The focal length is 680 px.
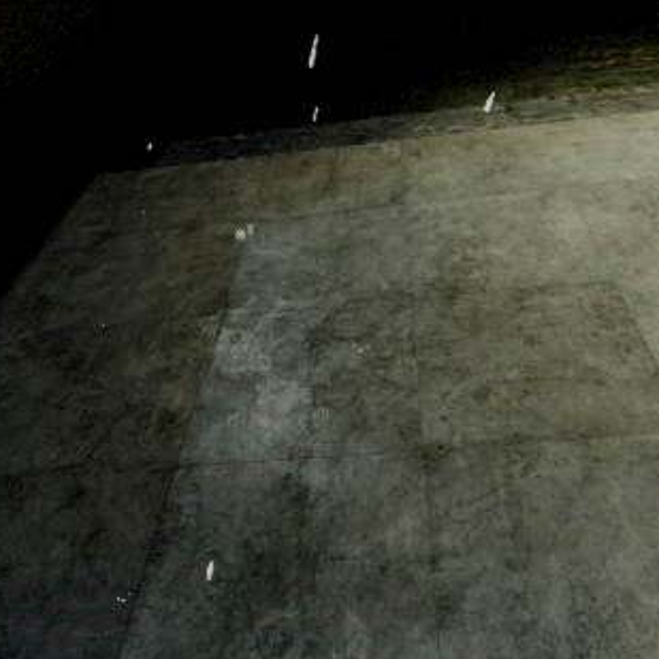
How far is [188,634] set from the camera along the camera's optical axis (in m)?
2.85

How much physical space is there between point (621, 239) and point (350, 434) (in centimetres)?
236

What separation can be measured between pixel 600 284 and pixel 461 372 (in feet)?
3.75

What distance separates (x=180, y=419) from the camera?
381 centimetres

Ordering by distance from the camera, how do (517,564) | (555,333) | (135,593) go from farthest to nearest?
(555,333) > (135,593) > (517,564)

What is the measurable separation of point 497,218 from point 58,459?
10.8ft

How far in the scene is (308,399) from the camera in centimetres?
377

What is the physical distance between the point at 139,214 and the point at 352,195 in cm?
185

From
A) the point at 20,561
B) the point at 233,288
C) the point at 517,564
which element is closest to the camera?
the point at 517,564

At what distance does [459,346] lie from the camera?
3.92 metres

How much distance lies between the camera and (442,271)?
14.8 feet

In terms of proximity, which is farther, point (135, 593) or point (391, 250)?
point (391, 250)

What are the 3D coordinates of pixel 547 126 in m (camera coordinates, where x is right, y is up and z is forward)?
(1.98, 1.86, 6.03)

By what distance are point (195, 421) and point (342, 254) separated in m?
1.71

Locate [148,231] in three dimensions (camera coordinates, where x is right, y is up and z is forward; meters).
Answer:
(-1.48, 0.82, 5.59)

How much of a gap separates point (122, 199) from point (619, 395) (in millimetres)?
4549

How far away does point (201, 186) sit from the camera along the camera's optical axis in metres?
6.11

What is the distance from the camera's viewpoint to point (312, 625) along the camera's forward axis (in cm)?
279

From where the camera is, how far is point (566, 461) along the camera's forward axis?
126 inches

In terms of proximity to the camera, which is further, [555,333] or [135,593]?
[555,333]

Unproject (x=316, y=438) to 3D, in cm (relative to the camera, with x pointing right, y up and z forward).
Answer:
(-6, -54, 355)

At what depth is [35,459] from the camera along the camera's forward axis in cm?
375
